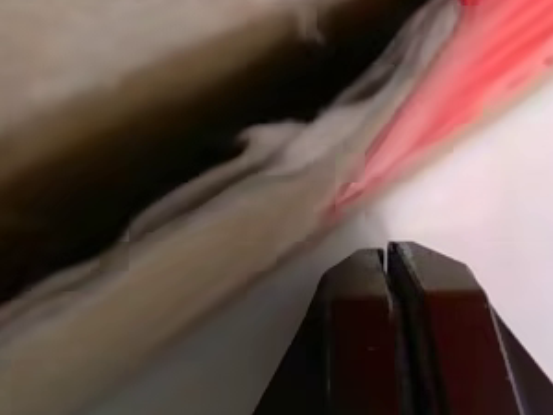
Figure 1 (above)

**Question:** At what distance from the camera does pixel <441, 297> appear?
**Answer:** 7.2 cm

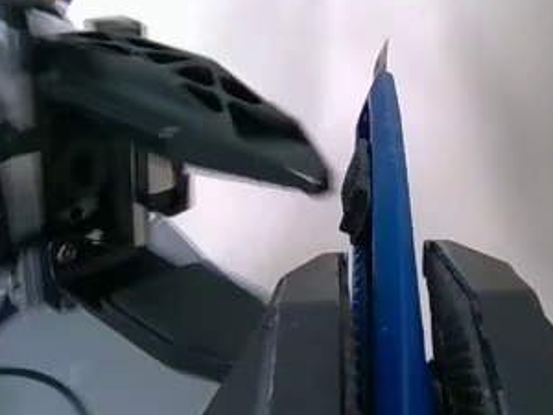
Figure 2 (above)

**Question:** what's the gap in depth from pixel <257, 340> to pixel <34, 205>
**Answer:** 9.4 cm

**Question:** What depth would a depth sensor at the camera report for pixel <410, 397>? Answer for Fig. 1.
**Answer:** 6.4 cm

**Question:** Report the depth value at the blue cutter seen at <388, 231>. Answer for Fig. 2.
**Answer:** 9.1 cm

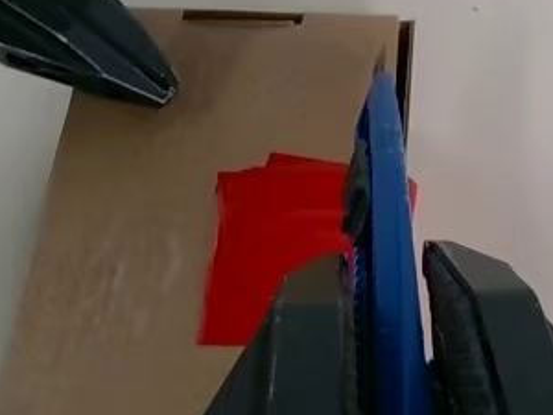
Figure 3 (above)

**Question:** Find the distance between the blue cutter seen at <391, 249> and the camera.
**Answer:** 8.9 cm

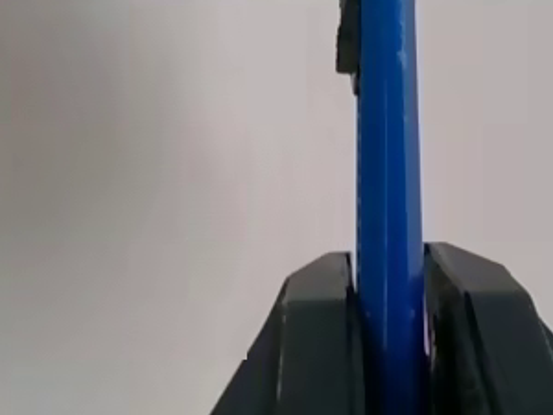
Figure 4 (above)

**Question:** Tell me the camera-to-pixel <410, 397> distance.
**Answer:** 7.4 cm

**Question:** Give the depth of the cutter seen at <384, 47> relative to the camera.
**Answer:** 9.1 cm

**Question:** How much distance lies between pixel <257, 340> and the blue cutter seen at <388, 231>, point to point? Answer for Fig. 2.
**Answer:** 2.7 cm

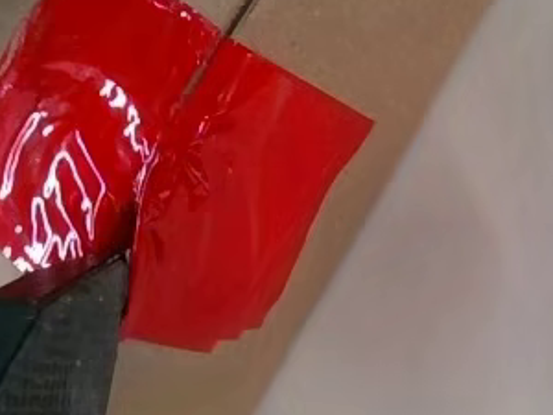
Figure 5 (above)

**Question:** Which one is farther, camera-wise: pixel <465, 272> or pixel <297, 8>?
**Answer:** Pixel <465, 272>

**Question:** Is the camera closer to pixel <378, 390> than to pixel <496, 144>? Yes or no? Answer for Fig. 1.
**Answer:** Yes

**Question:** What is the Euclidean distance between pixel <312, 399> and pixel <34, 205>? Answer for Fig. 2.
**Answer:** 11.9 cm

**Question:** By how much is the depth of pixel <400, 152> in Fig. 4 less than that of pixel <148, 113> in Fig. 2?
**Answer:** 5.8 cm

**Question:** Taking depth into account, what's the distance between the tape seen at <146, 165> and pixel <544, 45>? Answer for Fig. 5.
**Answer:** 8.6 cm

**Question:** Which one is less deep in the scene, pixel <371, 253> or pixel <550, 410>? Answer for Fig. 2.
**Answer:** Pixel <550, 410>

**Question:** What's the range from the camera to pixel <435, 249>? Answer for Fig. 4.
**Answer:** 8.8 cm

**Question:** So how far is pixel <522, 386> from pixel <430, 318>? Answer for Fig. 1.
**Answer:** 1.1 cm

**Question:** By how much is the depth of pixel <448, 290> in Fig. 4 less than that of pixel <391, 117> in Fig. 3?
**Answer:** 3.4 cm

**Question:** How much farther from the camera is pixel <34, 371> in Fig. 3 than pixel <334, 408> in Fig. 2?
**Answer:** 10.5 cm

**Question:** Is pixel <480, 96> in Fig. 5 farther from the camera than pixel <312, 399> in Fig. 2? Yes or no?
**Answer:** Yes

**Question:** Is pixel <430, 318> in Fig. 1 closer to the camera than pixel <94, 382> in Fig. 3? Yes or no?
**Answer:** Yes

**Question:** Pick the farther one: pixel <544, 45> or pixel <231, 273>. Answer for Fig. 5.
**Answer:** Pixel <544, 45>

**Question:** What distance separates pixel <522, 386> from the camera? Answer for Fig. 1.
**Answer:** 6.5 cm

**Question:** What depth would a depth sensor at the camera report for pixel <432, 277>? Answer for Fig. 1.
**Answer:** 7.5 cm

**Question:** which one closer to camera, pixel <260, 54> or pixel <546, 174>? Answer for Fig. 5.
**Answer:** Pixel <260, 54>

